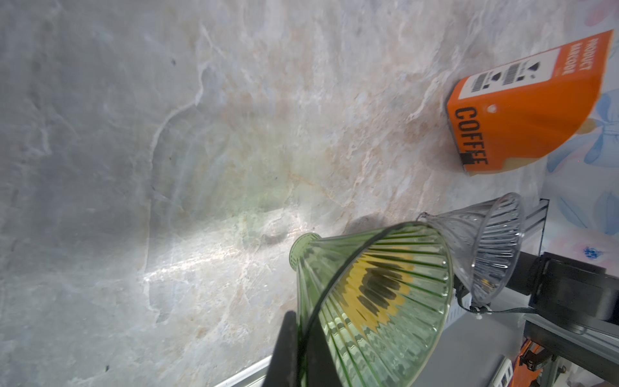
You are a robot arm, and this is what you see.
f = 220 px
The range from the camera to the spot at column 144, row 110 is 130 mm.
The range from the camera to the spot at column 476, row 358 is 462 mm.
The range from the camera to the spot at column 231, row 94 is 152 mm.
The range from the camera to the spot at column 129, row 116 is 127 mm.
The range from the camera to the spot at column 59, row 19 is 108 mm.
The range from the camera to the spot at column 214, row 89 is 146 mm.
